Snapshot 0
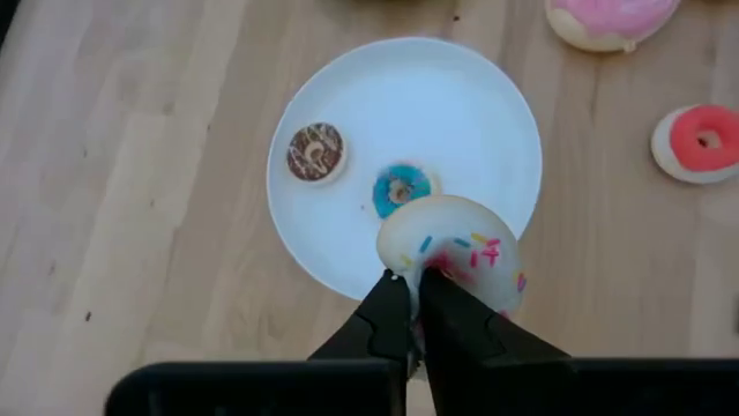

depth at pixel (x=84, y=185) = 357 mm
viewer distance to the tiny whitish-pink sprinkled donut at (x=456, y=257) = 101 mm
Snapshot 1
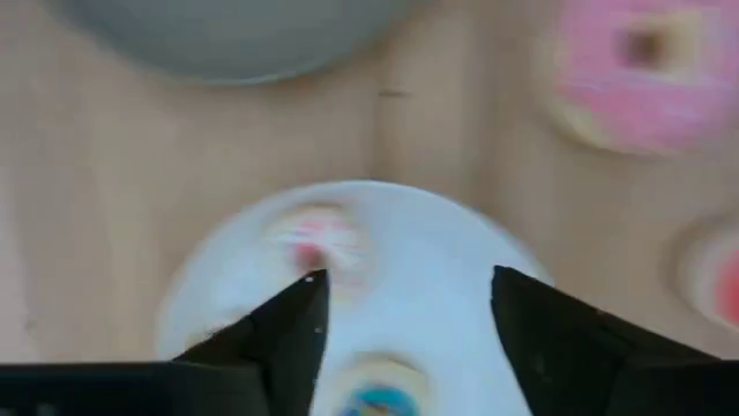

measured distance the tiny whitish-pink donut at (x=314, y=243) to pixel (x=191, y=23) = 116 mm
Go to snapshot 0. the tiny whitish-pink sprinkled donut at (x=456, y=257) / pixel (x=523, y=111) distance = 193 mm
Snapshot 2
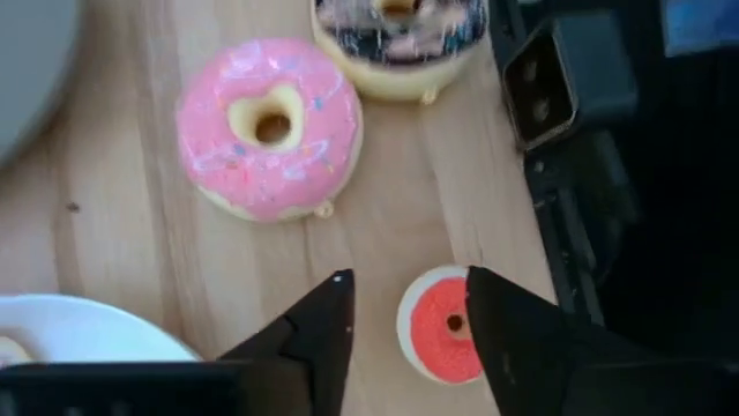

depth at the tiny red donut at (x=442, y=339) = 158 mm
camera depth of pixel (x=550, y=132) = 158 mm
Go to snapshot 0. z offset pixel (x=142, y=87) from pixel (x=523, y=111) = 108 mm
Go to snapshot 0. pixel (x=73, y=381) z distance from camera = 318 mm
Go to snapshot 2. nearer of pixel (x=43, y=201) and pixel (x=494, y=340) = Pixel (x=494, y=340)
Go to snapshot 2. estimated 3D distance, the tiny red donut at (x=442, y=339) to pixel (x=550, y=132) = 99 mm
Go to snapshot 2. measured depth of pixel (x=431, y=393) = 175 mm
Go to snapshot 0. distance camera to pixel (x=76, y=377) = 318 mm
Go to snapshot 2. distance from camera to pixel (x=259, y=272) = 180 mm
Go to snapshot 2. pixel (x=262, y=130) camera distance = 169 mm
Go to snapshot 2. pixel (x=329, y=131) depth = 162 mm
